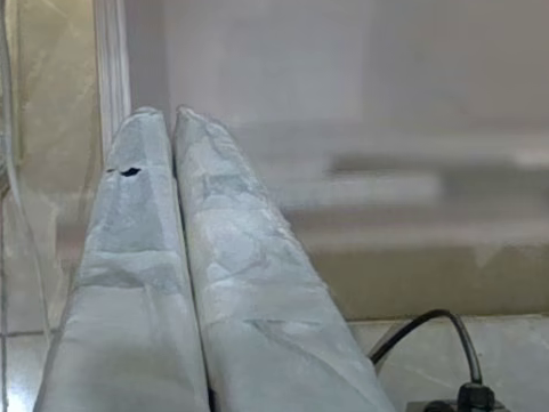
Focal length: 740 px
- Is the point at (x=523, y=103) further away from the camera than the point at (x=80, y=31)? Return a boolean.
= false
- Is the point at (x=275, y=59) further away from the camera than the point at (x=83, y=93)? Return a boolean.
= false
- distance from camera to the point at (x=471, y=213)? In centimetres, please. Digits only.
= 54.7
- Measure how far the point at (x=412, y=170) and the point at (x=523, y=103) are from each other. In centimetres, please. Digits only.
= 8.9
- I want to know how far the point at (x=275, y=59) is from the point at (x=471, y=213). In centimetres, please. Digits only.
= 17.0
